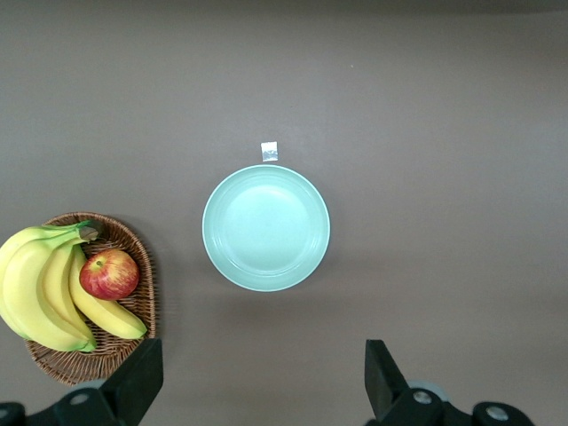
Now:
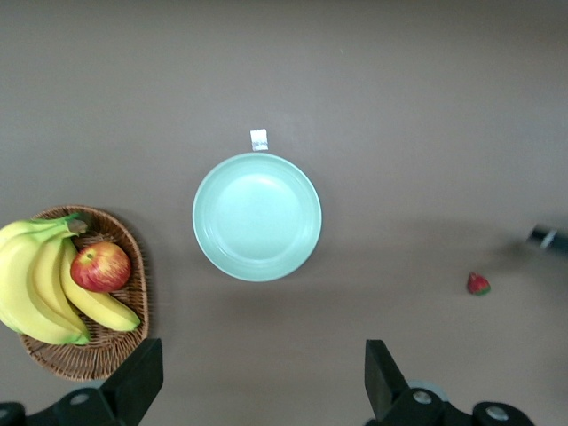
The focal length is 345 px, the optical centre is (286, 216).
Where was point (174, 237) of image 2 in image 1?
[182, 246]
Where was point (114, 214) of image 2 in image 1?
[124, 222]
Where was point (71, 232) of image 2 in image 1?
[82, 239]
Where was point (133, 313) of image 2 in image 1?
[140, 321]
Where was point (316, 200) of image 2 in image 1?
[324, 211]
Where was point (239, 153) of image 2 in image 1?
[249, 165]
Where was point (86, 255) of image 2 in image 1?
[96, 262]
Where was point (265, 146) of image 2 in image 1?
[275, 158]
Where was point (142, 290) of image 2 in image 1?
[149, 298]
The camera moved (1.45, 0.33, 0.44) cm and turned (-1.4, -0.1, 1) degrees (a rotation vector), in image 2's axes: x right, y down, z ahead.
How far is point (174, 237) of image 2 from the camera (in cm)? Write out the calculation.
In image 1: (182, 246)
Lens distortion: small
With the camera's turn undone = (182, 246) rotated by (1.4, 0.1, -1) degrees = (183, 239)
Disparity in x = 183 - 174 = 9 px, too small to triangulate
Estimated depth ~ 54.5 cm
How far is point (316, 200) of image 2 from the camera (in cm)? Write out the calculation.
In image 1: (324, 211)
Lens distortion: small
With the camera's turn undone = (324, 211) rotated by (1.4, 0.1, -1) degrees = (324, 202)
Disparity in x = 324 - 316 = 8 px, too small to triangulate
Estimated depth ~ 52.6 cm
